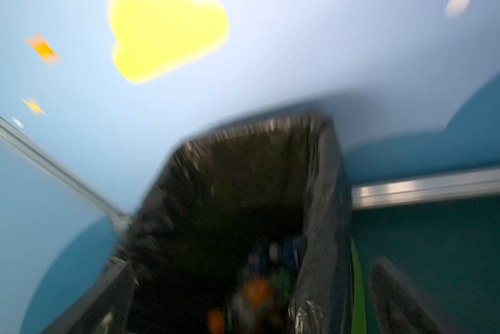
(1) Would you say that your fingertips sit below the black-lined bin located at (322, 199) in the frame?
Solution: yes
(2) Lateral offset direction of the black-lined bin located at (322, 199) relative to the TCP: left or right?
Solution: right
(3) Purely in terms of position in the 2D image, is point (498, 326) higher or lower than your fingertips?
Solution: lower
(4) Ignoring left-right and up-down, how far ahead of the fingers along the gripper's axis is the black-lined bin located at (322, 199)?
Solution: approximately 12.6 cm
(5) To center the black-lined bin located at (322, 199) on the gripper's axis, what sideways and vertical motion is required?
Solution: right: 8.2 cm, down: 7.4 cm
